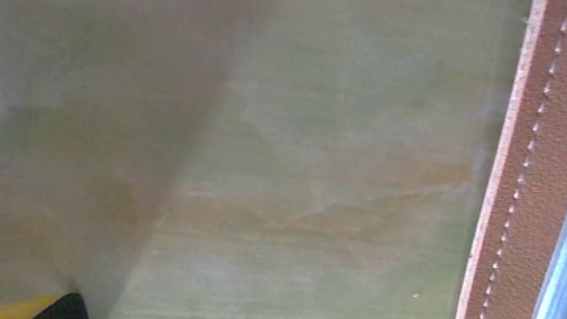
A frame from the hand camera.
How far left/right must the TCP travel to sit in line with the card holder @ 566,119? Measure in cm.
3.2 cm right
